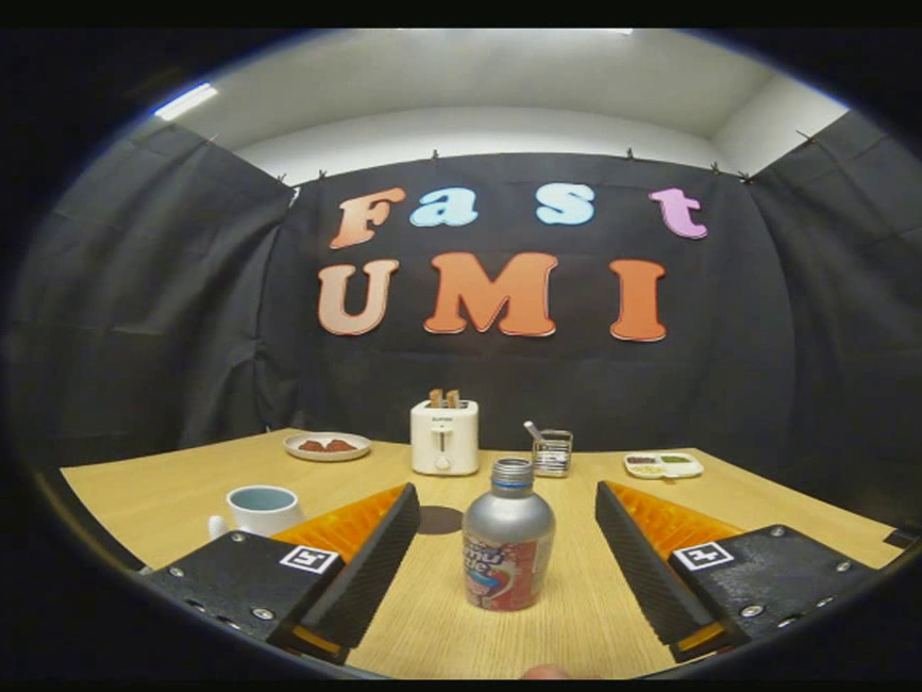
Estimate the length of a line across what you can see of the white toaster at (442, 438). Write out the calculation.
True size: about 13.6 cm
Edges: (411, 438), (478, 438)
Size in the image = 478 - 411 = 67 px
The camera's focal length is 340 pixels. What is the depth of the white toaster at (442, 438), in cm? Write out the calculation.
Depth = focal length * true size / size in the image = 340 * 13.6 / 67 = 69.0 cm
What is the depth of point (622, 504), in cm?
11.9
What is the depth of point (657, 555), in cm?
7.8
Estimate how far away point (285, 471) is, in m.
0.59
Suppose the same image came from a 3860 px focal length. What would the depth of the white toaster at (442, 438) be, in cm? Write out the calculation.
Depth = focal length * true size / size in the image = 3860 * 13.6 / 67 = 783.5 cm
